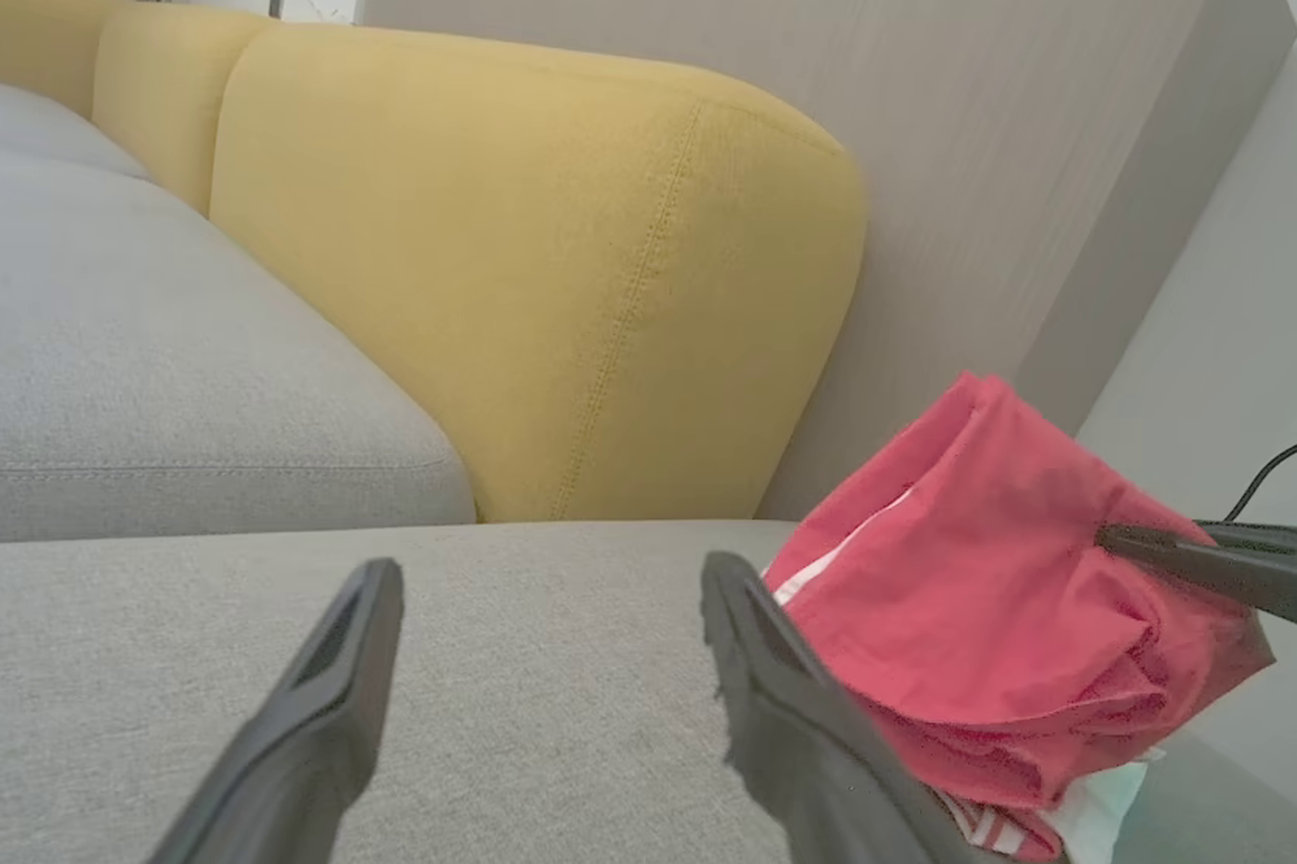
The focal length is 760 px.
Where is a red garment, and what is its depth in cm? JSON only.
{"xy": [1024, 656], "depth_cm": 29.0}
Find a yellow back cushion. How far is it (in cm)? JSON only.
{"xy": [563, 222], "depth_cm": 61.2}
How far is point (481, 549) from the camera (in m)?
0.409
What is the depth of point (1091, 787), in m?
0.335
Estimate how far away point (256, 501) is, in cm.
51.3
